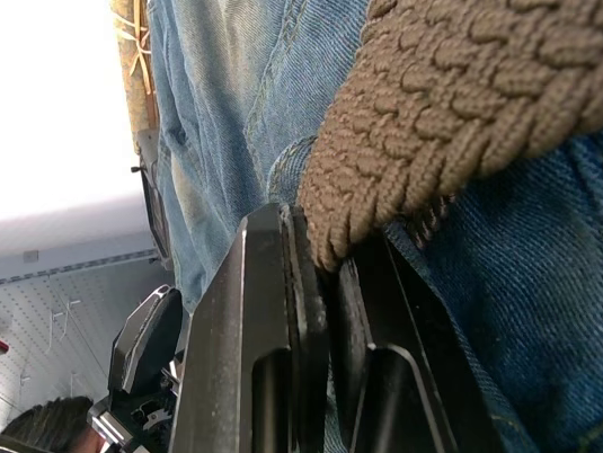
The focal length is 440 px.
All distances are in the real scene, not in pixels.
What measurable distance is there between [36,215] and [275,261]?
3.207ft

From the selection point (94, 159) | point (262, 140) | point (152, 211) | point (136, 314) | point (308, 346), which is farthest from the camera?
point (94, 159)

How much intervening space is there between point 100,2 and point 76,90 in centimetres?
16.7

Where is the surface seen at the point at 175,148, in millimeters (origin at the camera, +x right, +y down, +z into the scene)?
(-92, -57, 315)

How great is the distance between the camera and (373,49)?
0.075 meters

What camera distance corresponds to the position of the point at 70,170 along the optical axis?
2.737ft

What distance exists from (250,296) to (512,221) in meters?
0.048

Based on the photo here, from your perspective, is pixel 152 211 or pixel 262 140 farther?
pixel 152 211

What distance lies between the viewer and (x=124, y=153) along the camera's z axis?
84.1 cm

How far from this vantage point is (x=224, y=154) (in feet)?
0.701

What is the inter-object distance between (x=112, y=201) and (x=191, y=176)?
706mm

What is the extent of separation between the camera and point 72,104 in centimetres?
71.5

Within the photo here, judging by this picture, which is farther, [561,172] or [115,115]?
[115,115]

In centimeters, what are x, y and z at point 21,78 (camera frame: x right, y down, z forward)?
(-42.9, -22.7, 64.5)

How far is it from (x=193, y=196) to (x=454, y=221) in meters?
0.267

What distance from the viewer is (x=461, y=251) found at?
9.0 centimetres

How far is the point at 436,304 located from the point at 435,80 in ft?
0.110

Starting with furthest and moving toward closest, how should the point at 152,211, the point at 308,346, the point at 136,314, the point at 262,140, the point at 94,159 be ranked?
the point at 94,159, the point at 152,211, the point at 136,314, the point at 262,140, the point at 308,346

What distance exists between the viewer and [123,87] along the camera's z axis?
2.322 ft

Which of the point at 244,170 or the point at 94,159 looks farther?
the point at 94,159

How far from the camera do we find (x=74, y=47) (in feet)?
2.046

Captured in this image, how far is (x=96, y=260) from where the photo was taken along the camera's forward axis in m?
0.899

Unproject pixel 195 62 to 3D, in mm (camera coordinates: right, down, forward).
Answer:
(-55, -85, 223)
